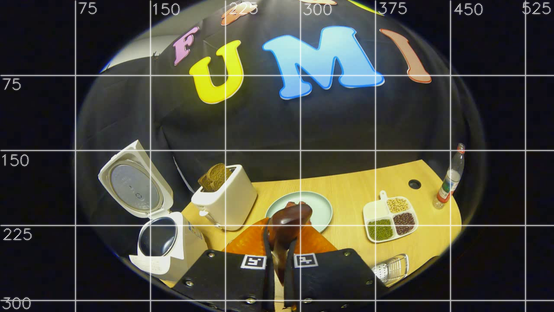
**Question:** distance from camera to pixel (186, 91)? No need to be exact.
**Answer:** 462 mm.

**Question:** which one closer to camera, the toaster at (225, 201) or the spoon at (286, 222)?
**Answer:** The spoon, it seems.

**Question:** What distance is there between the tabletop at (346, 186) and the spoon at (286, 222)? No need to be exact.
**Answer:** Somewhere around 410 mm.

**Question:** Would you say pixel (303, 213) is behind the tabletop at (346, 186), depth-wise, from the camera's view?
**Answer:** No.

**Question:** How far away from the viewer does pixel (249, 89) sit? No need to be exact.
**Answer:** It's about 412 mm away.

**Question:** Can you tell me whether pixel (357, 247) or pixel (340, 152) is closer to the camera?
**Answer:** Pretty sure it's pixel (357, 247).

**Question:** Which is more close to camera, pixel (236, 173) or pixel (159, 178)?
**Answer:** Going with pixel (159, 178).

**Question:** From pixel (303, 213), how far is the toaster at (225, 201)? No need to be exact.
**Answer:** Around 323 mm, point to point.

